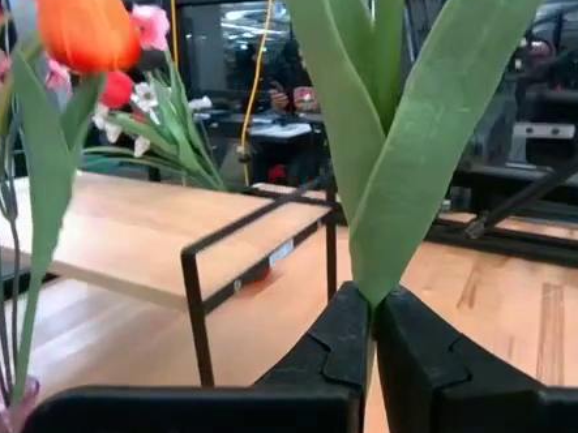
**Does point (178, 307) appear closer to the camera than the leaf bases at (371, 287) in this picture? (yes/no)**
no

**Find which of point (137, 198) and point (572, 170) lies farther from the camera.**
point (572, 170)

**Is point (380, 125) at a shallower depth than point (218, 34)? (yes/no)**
yes

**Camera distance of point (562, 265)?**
60.0cm

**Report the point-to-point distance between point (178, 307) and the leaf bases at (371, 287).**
19.5cm

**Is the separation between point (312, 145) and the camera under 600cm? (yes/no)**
yes

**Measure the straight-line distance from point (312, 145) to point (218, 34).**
180.9cm

